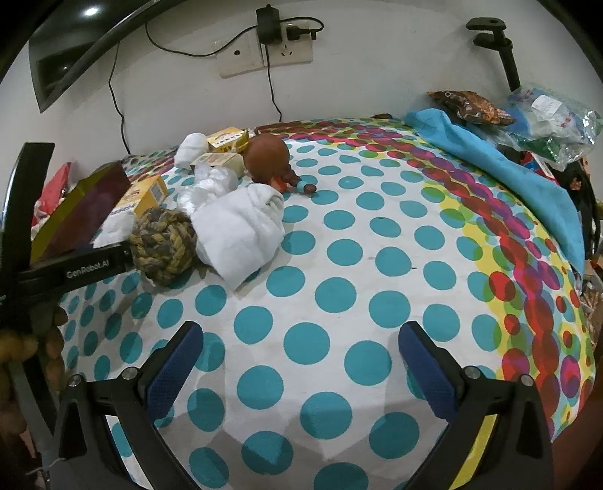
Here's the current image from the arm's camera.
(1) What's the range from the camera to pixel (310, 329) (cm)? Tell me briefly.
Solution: Along the camera's viewing axis, pixel (310, 329) is 12.3 cm out.
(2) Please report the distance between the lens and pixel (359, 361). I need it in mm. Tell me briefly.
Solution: The distance between the lens and pixel (359, 361) is 107 mm.
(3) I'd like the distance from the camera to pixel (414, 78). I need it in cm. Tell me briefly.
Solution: In this image, the depth of pixel (414, 78) is roughly 28.9 cm.
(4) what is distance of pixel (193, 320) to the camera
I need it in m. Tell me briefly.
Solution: The depth of pixel (193, 320) is 0.135 m.
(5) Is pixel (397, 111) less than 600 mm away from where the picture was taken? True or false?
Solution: true
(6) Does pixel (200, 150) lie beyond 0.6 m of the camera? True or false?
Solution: false
